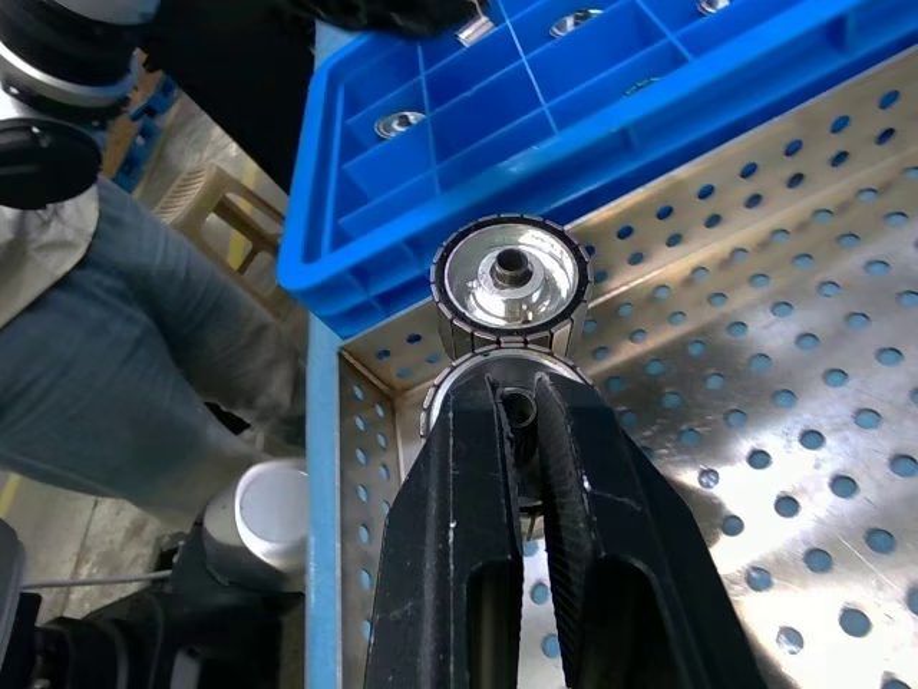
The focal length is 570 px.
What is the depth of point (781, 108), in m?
0.189
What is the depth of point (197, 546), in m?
0.373
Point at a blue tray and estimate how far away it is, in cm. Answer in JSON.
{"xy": [540, 125], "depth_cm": 24.8}
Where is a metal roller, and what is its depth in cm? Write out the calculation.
Location: (511, 279)
Edge pixels: (432, 289), (591, 283)
Apparent span = √((591 − 432)² + (289 − 283)²) = 159 px
Physical span ≈ 3.4 cm
Distance = focal length × physical span / apparent span = 570 × 3.4 / 159 = 12.2 cm
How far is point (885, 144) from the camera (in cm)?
18.9
